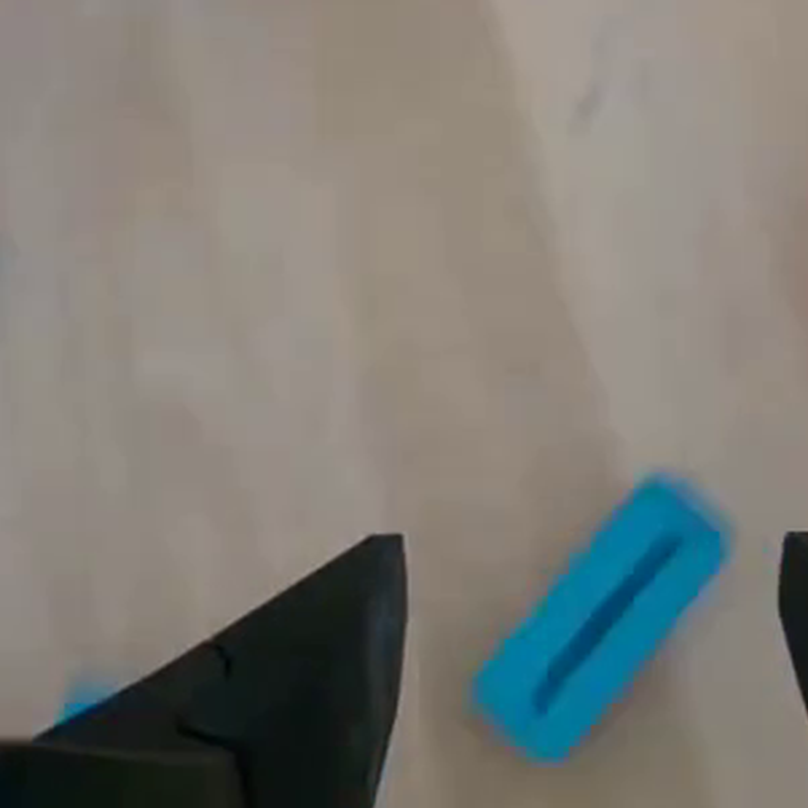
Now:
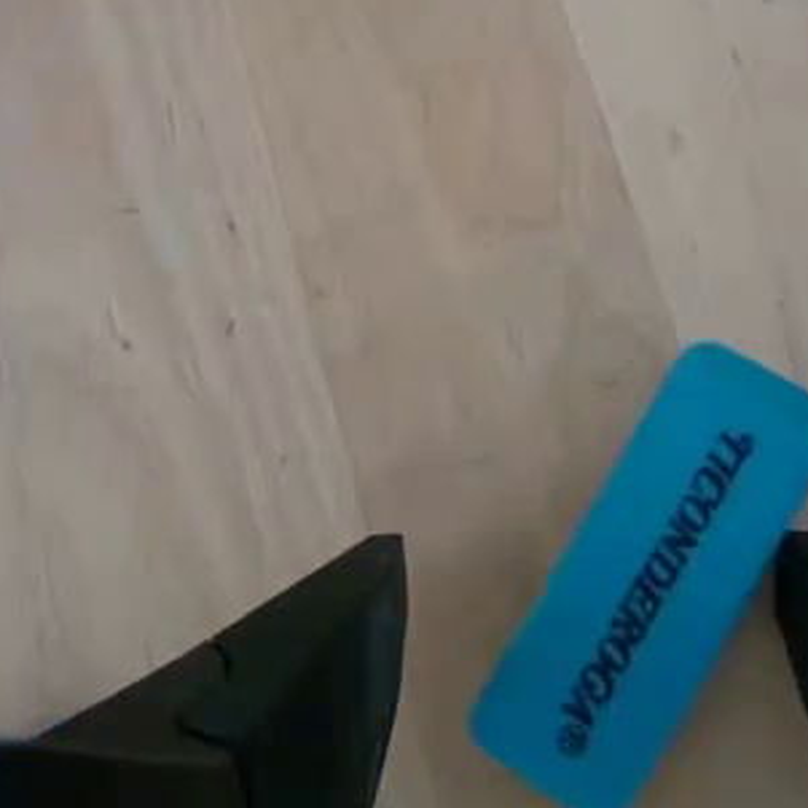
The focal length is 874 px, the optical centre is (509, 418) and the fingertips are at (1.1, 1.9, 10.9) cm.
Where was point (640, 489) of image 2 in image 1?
[597, 559]
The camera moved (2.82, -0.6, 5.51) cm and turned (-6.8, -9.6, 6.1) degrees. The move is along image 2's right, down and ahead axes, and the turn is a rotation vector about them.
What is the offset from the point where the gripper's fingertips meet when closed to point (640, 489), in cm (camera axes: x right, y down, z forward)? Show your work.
Match in image 1: (597, 559)
Lens distortion: small
Corrected for the turn = (597, 559) rotated by (6.8, 9.6, -6.1) degrees = (756, 439)
Shift in x = 756 − 640 = 116 px
Pixels from centre = 756 − 509 = 247 px
Depth = (focal length × move right − pixels from centre × move ahead) ÷ shift = (874 × 2.82 − 247 × 5.51) ÷ 116 = (2464.68 − 1360.97) ÷ 116 = 1103.71 ÷ 116 = 9.5 cm
Right of the camera = (x − centre x) × depth ÷ focal length = (640 − 509) × 9.5 ÷ 874 = 1.4 cm
Down from the camera = (y − centre y) × depth ÷ focal length = (489 − 418) × 9.5 ÷ 874 = 0.8 cm
From the fingertips = (right, down, depth) − fingertips = (1.4, 0.8, 9.5) − (1.1, 1.9, 10.9) = (0.3, -1.1, -1.4) cm
Would the fingertips close on that exact spot? maybe
